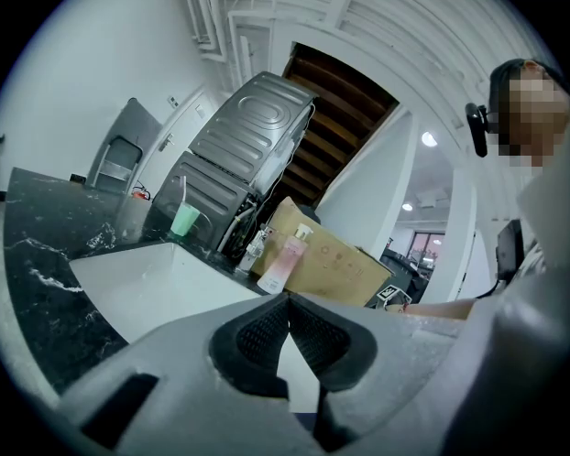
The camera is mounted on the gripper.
Taking depth into account, the surface at 267,211 and the surface at 298,162 are 36.4 inches apart.
The z-distance from the camera to the surface at 298,162 is 80.7 inches.
The 3D distance between the surface at 268,255 and the surface at 326,162 comes to 75.6 inches.
Measured from the camera, the surface at 326,162 is 75.5 inches away.
Relative to the camera, the surface at 267,211 is deeper than the surface at 200,302 by 70.2 inches.
The camera is separated from the surface at 268,255 by 19.3 inches.
